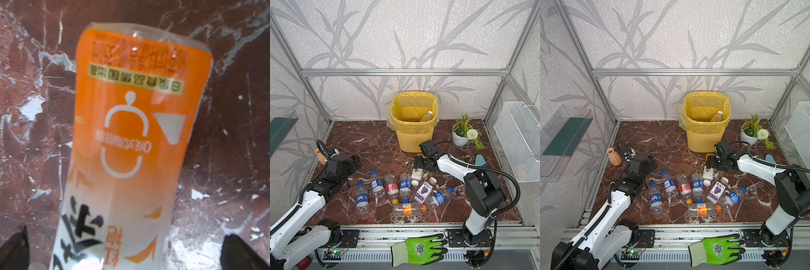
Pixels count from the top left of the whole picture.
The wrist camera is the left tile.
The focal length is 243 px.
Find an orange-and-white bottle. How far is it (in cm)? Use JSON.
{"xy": [136, 120], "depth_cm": 9.0}
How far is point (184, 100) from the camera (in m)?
0.091
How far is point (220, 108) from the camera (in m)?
0.129
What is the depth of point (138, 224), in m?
0.099
